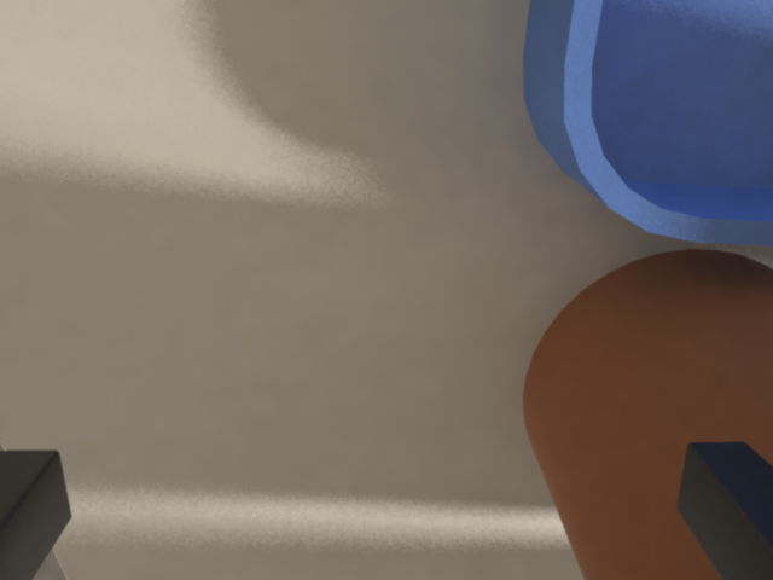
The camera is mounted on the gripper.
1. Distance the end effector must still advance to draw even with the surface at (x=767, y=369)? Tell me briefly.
0.033 m ahead.
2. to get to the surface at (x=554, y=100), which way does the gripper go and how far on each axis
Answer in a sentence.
Go 0.039 m right, 0.049 m up and 0.066 m forward.
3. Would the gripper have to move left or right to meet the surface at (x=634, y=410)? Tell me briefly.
Right.
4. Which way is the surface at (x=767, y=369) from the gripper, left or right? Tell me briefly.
Easy: right.
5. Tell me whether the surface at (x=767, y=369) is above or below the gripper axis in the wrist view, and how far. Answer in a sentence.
Nudge it 0.001 m up.
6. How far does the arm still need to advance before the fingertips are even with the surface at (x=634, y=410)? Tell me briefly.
Around 0.043 m to go.
